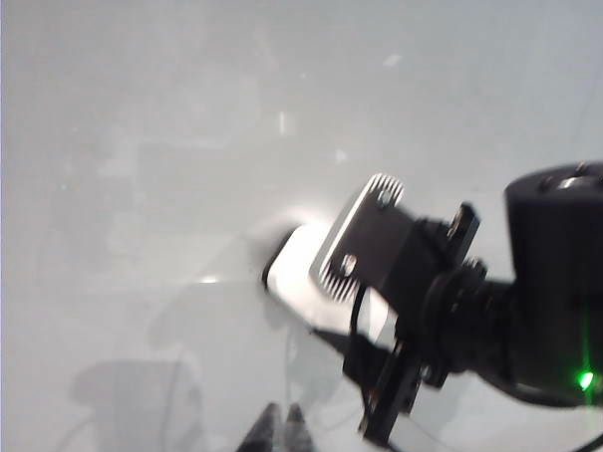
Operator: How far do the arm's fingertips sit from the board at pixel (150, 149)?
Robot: 232 mm.
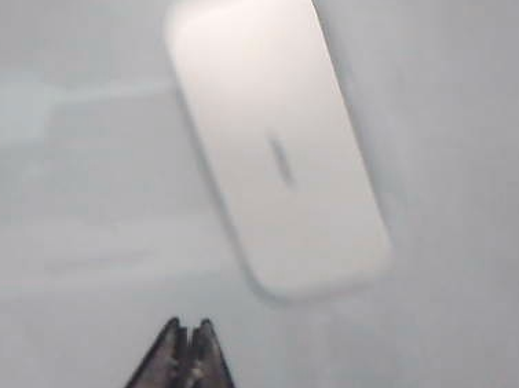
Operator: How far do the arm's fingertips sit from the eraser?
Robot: 175 mm.
